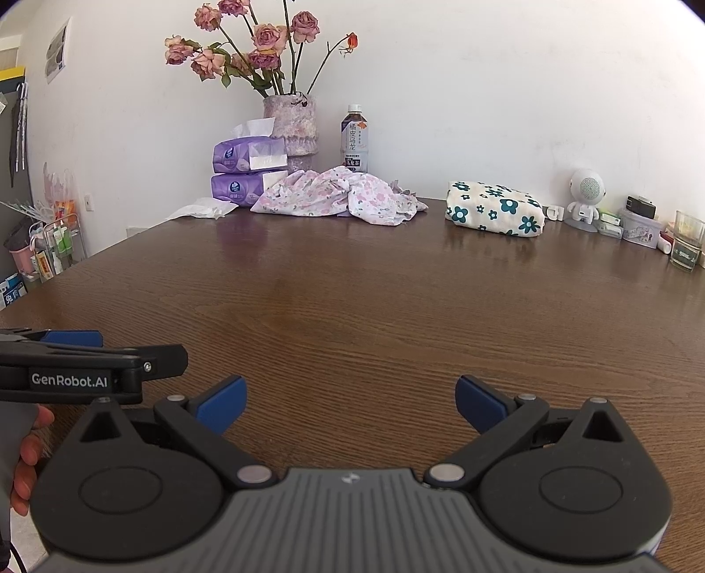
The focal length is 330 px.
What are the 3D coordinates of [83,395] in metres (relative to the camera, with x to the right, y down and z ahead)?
(-0.105, 0.038, 0.093)

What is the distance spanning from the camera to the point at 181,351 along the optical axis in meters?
0.173

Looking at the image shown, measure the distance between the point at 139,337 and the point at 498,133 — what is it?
74.4 cm

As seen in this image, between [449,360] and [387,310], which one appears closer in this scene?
[449,360]

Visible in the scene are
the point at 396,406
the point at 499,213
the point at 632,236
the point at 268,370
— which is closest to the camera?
the point at 396,406

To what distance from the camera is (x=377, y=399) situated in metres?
0.185

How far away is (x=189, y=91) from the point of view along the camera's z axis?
815 millimetres

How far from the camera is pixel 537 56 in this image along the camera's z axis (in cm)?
49.3

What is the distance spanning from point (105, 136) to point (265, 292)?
1428 millimetres

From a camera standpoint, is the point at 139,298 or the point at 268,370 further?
the point at 139,298

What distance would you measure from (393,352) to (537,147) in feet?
2.129

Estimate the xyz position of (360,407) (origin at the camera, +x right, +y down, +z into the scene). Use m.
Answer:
(0.004, 0.062, 0.180)

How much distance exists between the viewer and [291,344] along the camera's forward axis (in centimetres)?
23.3

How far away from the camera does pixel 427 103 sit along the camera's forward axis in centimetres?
63.6

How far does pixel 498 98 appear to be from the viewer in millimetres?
576

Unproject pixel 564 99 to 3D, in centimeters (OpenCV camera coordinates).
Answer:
(46.9, -43.9, 51.7)

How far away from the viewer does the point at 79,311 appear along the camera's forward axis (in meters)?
0.266

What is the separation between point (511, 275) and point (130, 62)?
1.474m

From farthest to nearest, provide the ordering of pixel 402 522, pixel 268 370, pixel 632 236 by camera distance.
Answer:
pixel 632 236 → pixel 268 370 → pixel 402 522

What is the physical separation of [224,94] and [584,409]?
1.052 m

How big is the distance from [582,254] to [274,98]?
26.82 inches

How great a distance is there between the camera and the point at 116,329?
0.794ft

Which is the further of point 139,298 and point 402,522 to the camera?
point 139,298
